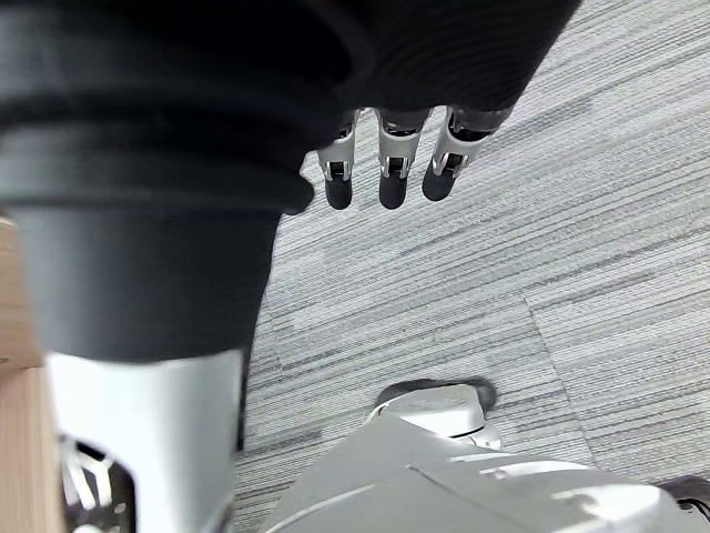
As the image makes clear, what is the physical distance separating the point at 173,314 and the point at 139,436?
0.102 ft

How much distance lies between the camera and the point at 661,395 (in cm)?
47.7

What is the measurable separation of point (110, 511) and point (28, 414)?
986mm

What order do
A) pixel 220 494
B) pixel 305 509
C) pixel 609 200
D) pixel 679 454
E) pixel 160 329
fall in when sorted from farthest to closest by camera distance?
pixel 609 200, pixel 679 454, pixel 305 509, pixel 220 494, pixel 160 329

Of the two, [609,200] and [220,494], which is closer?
[220,494]

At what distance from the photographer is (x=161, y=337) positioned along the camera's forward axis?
0.07m

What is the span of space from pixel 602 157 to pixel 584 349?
323 millimetres

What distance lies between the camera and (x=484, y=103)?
0.07 m

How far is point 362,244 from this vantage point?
665 millimetres

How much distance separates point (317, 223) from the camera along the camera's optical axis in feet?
2.32

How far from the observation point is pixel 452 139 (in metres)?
0.14

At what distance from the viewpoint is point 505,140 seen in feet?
2.01

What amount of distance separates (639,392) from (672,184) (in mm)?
330

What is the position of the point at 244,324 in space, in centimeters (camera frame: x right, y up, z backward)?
(-2.4, -1.1, -8.0)

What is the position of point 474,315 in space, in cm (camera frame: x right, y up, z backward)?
(22.1, -6.1, -57.5)

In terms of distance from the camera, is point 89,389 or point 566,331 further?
point 566,331

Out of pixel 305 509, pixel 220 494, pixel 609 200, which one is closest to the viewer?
pixel 220 494

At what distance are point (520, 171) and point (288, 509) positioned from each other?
25.12 inches

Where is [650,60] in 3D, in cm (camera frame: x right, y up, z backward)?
(53.2, 38.5, -56.2)

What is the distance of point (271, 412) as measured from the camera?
2.168ft

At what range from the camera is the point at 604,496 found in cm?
12.7

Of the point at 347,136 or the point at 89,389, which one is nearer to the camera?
the point at 89,389

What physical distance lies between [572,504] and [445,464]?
1.90 inches
